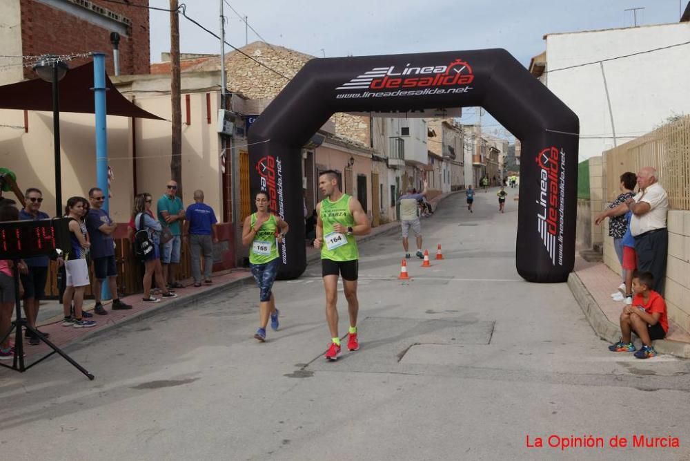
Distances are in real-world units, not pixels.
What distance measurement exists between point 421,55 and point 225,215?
5.81m

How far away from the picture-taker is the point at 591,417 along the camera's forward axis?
179 inches

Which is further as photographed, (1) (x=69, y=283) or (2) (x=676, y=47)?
(2) (x=676, y=47)

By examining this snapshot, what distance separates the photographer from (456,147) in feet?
252

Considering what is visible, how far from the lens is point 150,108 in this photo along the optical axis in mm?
14922

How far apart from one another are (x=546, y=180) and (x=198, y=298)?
20.7 feet

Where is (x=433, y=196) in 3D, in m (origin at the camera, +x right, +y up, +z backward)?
(7.75, 2.96, -56.78)

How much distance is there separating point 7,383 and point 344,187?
71.3 feet

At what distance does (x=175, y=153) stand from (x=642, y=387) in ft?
33.0

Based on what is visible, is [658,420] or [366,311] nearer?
[658,420]

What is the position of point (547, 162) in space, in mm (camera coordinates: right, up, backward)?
(3547, 1196, -11375)

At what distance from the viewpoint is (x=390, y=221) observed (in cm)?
3488

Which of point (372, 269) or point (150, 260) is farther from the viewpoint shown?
point (372, 269)

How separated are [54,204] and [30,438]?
38.5 ft

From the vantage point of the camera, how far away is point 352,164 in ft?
91.0

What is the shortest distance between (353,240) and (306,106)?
6.30 m

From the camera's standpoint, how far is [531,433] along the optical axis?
14.0ft

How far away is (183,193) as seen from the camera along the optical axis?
1498 centimetres

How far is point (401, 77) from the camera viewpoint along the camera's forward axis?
12086 millimetres

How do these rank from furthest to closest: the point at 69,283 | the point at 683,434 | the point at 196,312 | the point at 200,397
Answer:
the point at 196,312, the point at 69,283, the point at 200,397, the point at 683,434

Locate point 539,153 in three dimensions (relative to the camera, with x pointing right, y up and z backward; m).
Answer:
(3.41, 1.36, -11.40)

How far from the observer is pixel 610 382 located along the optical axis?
5465 millimetres

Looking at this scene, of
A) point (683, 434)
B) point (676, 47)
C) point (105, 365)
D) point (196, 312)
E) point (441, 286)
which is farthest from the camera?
point (676, 47)
